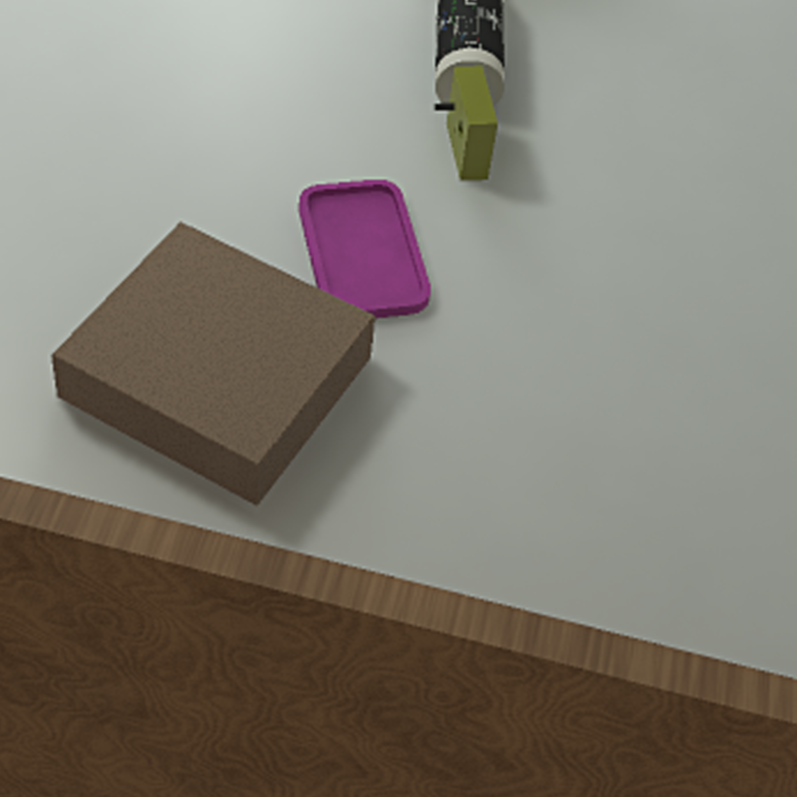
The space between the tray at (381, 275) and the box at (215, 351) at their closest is 0.016 m.
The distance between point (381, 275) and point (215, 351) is 0.163 m.
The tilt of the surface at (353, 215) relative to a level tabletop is 0 degrees.
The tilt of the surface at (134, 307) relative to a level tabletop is 0 degrees.
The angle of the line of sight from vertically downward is 38 degrees.
